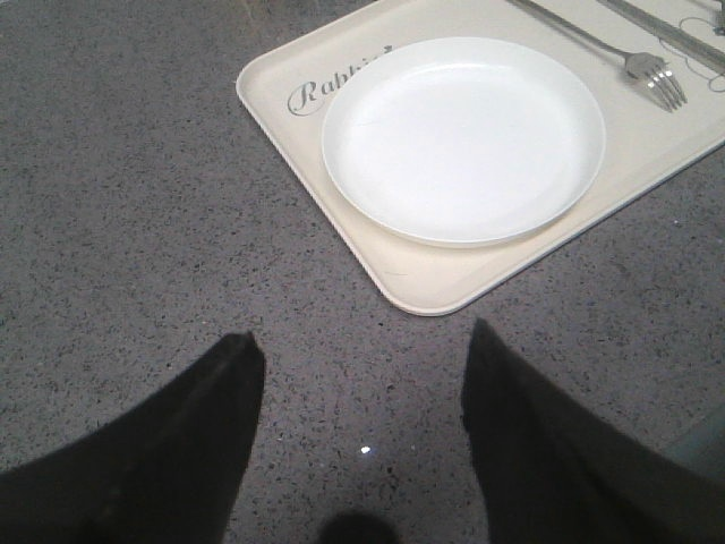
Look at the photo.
distance from camera to the surface at <370, 223>?
The camera depth at the surface at <370, 223> is 35.5 centimeters.

What distance is the surface at <125, 491> from the camera at?
The surface at <125, 491> lies at roughly 6.8 centimeters from the camera.

The surface at <147, 226> is less than 80 centimeters from camera, true? True or false?
True

From the camera, how far is the surface at <236, 244>?
The surface at <236, 244> appears at a camera distance of 36.2 centimeters.

